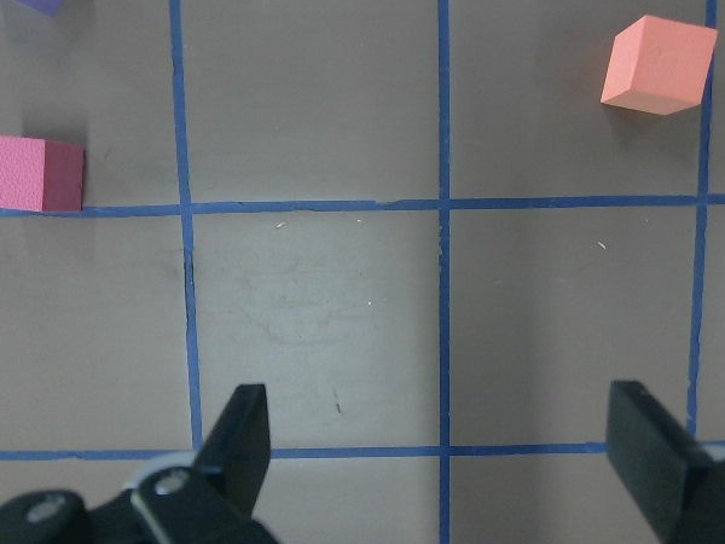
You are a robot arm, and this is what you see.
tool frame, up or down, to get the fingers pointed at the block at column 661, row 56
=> Up
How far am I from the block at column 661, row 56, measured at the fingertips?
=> About 0.408 m
